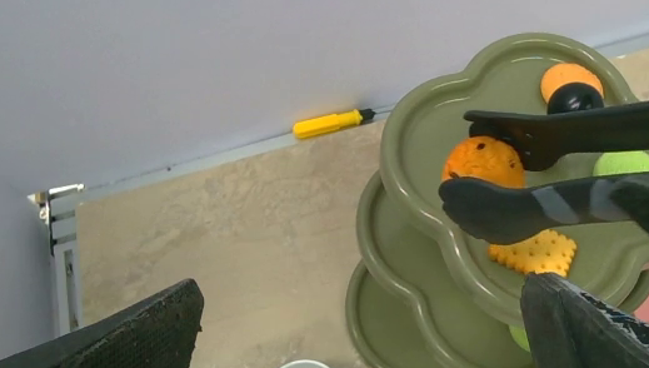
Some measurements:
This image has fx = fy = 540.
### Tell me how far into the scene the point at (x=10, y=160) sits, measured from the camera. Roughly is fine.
About 60 cm.

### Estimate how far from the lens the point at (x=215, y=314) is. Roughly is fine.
Looks like 56 cm.

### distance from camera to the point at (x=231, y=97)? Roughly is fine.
Maybe 61 cm.

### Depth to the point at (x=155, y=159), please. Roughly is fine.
Looks like 66 cm.

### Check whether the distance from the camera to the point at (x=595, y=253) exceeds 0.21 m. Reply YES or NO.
YES.

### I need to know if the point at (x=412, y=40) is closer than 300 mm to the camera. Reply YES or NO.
NO.

